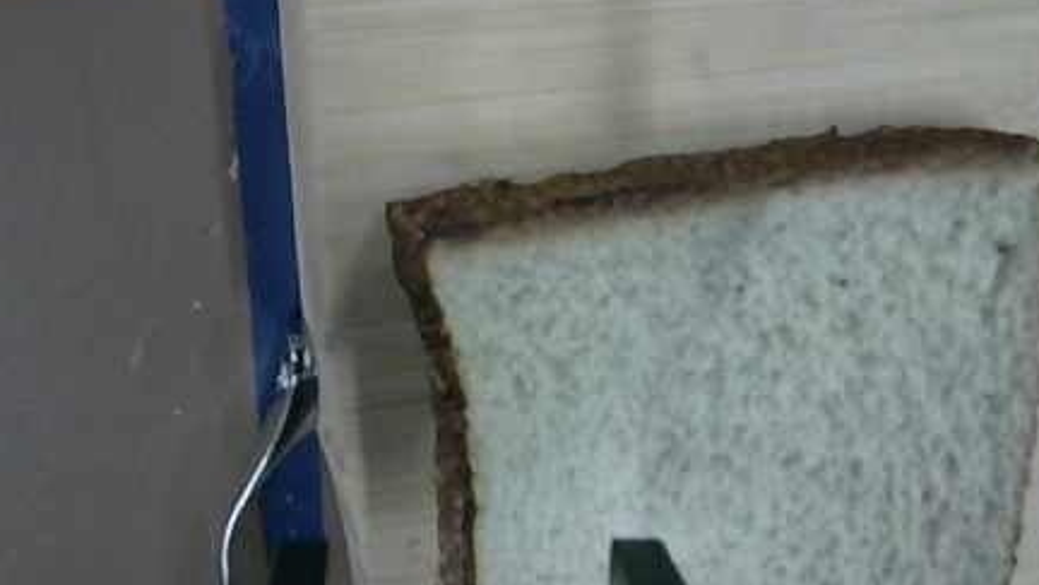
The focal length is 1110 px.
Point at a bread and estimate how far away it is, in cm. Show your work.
Position in the image: (758, 359)
Edges: (439, 489), (1036, 418)
Size in the image = sqrt((1036 - 439)^2 + (489 - 418)^2) = 601 px
Actual size ≈ 10.2 cm
Distance from the camera = focal length * actual size / size in the image = 1110 * 10.2 / 601 = 18.8 cm
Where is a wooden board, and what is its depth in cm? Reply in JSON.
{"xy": [530, 44], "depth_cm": 17.0}
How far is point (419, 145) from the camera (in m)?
0.17
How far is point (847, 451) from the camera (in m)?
0.18
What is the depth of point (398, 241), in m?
0.17
